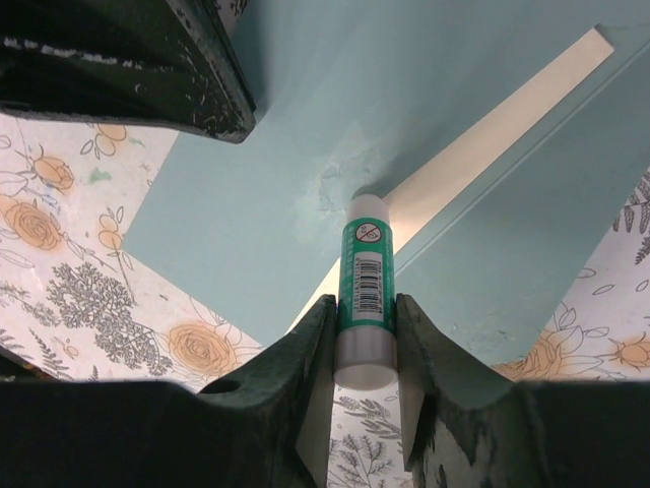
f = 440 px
The spot at 56,257 has a depth from the camera of 25 centimeters.
In camera coordinates, the spot at 343,181 has a depth of 18 centimeters.
The distance between the lens and the spot at 503,261 is 18 centimeters.
From where the picture was taken, the spot at 377,387 is about 13 centimeters away.
The spot at 473,341 is at a depth of 20 centimeters.
The spot at 293,224 lies at a distance from the spot at 343,181 of about 3 centimeters.
